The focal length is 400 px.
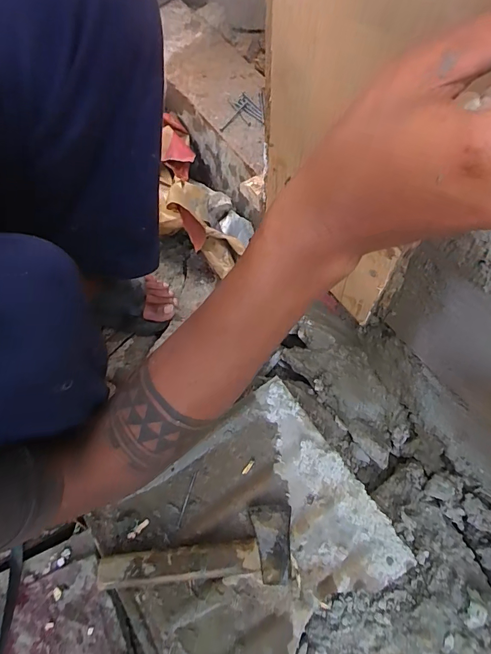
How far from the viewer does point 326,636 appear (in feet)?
1.66

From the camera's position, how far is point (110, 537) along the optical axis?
0.54 meters

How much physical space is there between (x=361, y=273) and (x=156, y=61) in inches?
11.26

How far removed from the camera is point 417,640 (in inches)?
18.87

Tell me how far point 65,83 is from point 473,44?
33.9cm

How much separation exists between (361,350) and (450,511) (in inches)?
9.61

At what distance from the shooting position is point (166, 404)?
9.77 inches

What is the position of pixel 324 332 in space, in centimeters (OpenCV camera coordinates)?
(12.8, 0.9, 64.4)

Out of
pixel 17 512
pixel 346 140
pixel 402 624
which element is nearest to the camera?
pixel 346 140

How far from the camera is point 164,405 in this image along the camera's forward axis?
24.9 cm

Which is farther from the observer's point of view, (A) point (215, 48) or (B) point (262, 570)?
(A) point (215, 48)

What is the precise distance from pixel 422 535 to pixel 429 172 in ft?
1.73

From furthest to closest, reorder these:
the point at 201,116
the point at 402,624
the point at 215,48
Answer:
the point at 215,48 > the point at 201,116 > the point at 402,624

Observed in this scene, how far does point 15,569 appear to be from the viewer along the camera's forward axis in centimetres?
55.4

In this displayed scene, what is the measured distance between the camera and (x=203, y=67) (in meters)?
0.76

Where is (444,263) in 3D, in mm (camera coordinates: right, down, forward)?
(172, -55, 341)

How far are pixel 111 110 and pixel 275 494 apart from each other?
49.4 cm

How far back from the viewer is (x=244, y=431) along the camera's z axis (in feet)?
1.89

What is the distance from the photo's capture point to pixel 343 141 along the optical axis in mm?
170

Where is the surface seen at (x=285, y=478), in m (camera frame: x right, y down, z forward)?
(0.055, 0.210, 0.545)

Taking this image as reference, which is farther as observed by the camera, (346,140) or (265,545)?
(265,545)

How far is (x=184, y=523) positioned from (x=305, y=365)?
28.8 cm
